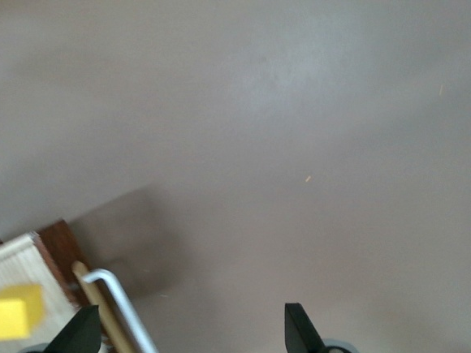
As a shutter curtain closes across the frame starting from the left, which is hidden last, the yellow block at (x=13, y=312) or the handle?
the handle
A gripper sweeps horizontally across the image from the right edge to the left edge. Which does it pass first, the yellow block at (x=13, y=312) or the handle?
the handle
